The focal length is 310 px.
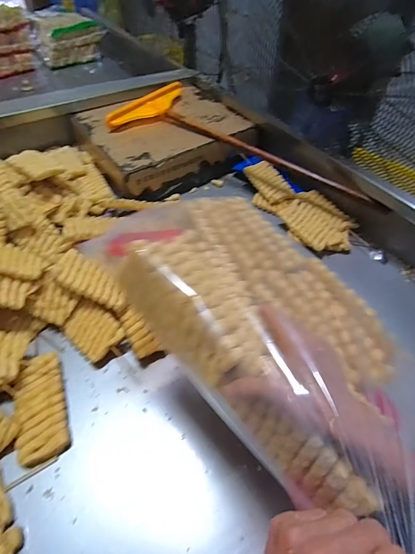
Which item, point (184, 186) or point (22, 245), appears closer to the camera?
point (22, 245)

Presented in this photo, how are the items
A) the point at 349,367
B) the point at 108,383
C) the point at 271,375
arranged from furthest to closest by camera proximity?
the point at 108,383
the point at 349,367
the point at 271,375

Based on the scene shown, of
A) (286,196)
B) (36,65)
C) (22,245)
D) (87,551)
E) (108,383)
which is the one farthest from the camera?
(36,65)

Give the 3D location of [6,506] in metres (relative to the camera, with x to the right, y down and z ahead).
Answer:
(-0.261, 0.298, 0.408)

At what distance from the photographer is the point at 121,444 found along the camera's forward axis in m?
0.467

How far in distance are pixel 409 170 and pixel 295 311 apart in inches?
20.66

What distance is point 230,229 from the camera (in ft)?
1.439

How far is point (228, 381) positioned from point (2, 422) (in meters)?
0.356

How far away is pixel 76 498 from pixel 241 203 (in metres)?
0.471

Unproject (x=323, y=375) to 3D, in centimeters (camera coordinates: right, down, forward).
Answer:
(10.0, 8.5, 27.1)

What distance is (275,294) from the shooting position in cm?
39.4

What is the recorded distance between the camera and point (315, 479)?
0.944ft

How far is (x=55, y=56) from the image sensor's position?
150.1 centimetres

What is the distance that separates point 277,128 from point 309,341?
2.368 feet

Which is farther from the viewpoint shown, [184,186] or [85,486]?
[184,186]

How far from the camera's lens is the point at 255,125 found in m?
0.900

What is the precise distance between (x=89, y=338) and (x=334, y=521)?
46.4cm

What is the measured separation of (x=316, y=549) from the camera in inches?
6.73

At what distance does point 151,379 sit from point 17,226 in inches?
15.72

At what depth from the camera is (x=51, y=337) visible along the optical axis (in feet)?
1.901

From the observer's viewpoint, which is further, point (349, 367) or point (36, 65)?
point (36, 65)

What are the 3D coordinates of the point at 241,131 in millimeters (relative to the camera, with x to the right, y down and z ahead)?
(97, -416, 902)

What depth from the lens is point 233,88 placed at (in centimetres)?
105.1
